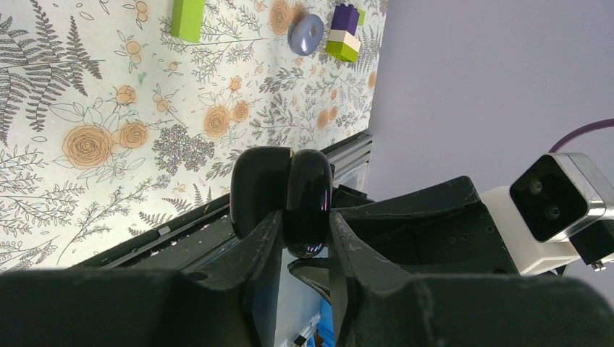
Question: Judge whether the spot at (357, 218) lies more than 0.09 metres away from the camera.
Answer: yes

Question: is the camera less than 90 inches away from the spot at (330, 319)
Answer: yes

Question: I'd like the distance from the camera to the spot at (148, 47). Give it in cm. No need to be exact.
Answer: approx. 30 centimetres

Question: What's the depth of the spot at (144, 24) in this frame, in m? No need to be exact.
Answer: approx. 0.29 metres

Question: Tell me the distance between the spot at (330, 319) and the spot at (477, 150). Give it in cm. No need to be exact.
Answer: approx. 63 centimetres

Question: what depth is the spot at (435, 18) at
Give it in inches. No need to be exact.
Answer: approx. 26 inches

